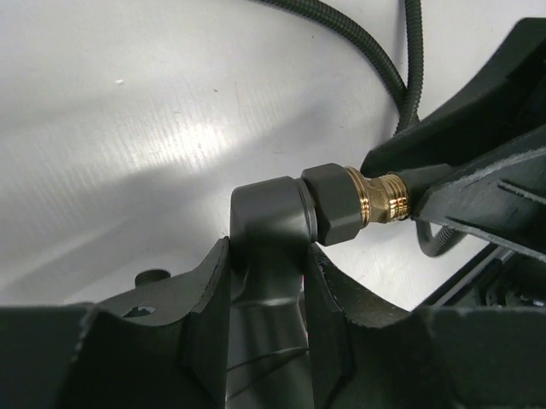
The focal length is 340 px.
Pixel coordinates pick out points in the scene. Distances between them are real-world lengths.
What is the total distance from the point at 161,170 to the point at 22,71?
0.089 metres

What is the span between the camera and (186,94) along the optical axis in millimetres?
223

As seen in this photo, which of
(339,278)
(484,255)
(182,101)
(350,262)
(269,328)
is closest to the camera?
(339,278)

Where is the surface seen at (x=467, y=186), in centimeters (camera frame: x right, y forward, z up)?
(7.8, 13.4, 1.0)

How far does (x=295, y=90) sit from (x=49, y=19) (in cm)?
16.3

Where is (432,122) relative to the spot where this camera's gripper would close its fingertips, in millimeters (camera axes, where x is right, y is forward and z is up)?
(84, 23, 63)

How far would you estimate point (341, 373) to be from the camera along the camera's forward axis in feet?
0.219

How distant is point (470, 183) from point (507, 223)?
0.038m

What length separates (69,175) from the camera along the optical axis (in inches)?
7.64

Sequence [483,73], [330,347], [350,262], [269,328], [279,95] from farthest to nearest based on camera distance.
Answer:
[350,262], [279,95], [483,73], [269,328], [330,347]

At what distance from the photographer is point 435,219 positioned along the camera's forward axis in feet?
0.453

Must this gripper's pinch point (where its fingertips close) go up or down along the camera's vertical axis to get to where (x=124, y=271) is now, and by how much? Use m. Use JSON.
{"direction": "down", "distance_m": 0.023}

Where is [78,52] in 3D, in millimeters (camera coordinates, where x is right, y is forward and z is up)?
(-112, 189, 90)

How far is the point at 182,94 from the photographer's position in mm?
221

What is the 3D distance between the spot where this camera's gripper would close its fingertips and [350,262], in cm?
18.8

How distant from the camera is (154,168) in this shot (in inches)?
8.59

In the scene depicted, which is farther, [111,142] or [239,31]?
[239,31]

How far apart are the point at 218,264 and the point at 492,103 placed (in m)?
0.164

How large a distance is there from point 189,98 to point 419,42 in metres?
0.219

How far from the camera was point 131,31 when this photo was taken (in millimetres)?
202

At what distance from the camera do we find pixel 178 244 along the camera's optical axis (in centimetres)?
23.3

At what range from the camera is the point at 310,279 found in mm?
124

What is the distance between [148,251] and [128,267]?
15 mm

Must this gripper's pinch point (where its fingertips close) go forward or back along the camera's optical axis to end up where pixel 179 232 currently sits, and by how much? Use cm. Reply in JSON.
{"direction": "forward", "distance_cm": 8.3}

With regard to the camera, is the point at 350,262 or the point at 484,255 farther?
the point at 484,255

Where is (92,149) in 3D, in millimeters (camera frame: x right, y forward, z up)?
(-109, 199, 36)
